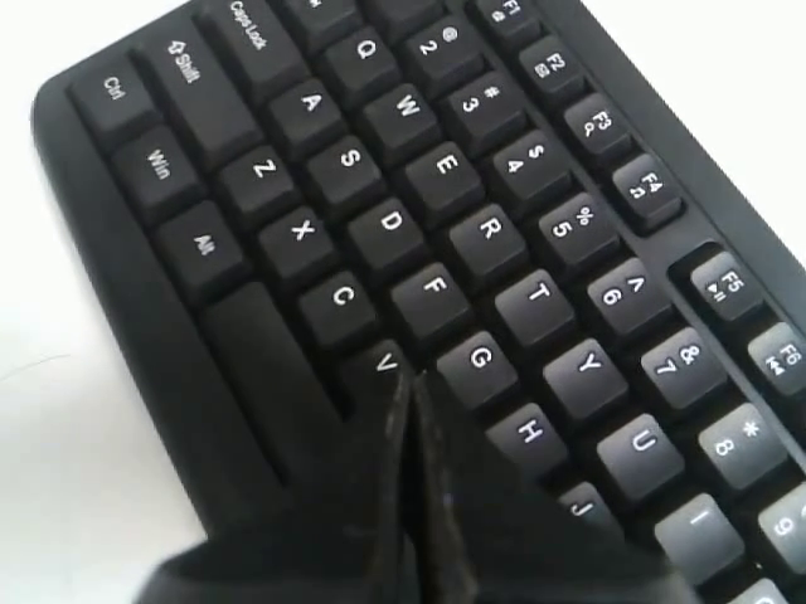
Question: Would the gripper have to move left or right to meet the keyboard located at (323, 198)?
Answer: left

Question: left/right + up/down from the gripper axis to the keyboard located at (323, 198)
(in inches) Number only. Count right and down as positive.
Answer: (-0.8, -1.5)

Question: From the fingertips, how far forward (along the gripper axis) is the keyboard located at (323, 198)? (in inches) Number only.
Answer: 1.8

